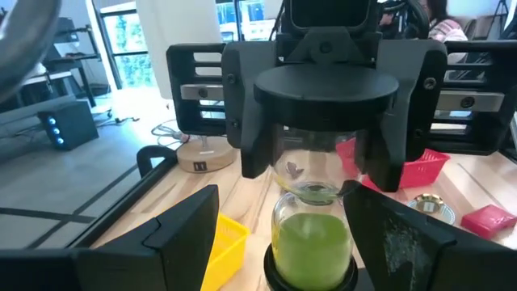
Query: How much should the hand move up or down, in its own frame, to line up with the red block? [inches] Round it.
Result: down: 6 inches
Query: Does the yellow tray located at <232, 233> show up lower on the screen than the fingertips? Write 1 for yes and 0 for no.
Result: 1
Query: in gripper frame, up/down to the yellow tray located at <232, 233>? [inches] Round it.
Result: down: 6 inches
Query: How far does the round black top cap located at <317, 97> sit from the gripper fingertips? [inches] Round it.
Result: 2 inches
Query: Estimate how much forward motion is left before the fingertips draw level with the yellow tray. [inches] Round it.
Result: 7 inches
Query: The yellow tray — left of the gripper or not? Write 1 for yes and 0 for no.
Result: 1
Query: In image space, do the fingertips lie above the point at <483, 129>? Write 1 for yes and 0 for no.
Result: 0
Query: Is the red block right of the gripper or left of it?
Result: right
